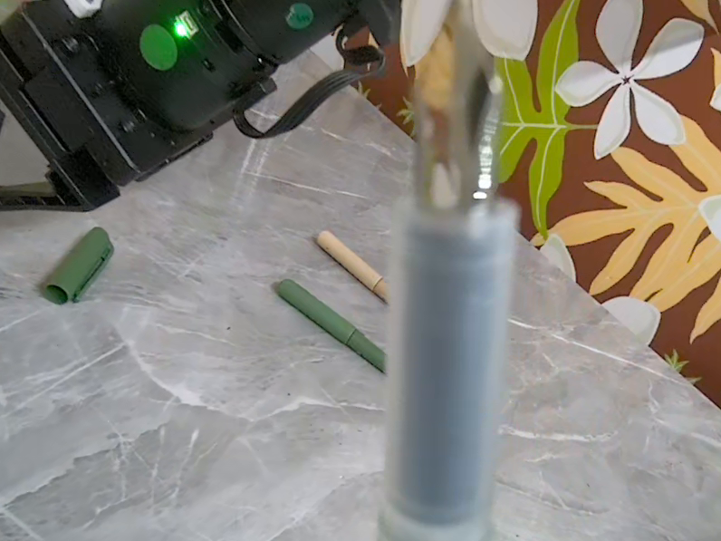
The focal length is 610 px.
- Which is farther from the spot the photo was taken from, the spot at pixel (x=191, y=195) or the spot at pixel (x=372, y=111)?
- the spot at pixel (x=372, y=111)
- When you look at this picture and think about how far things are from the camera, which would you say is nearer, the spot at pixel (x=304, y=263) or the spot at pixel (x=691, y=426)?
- the spot at pixel (x=304, y=263)
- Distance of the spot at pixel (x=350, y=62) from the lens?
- 26.8 centimeters
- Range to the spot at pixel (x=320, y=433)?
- 34.7 centimeters
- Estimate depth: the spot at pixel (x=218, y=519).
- 28.3 centimeters
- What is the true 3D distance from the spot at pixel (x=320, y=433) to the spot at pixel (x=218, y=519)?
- 8.1 centimeters
